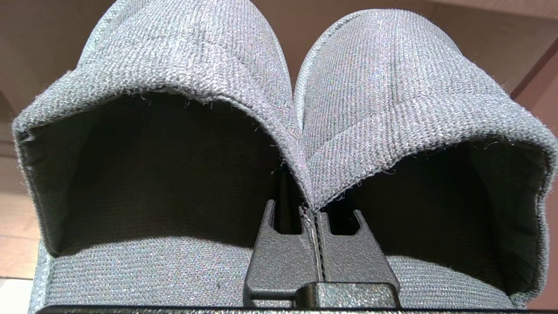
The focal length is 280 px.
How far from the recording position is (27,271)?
0.65 metres

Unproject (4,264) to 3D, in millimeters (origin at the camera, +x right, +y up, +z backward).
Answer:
(-651, -251, -653)

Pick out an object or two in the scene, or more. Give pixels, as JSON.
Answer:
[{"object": "slippers", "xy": [279, 78]}]

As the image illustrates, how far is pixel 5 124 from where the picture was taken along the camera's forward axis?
2.701ft

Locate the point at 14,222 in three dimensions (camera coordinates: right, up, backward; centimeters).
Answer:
(-69.4, -16.9, -71.9)

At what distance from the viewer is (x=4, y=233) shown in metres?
0.70

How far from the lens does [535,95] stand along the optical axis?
577 mm

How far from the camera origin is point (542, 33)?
22.39 inches

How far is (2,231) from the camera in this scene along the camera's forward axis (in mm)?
701

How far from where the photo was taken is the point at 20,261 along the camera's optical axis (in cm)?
65.9

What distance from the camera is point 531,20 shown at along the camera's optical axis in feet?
1.95
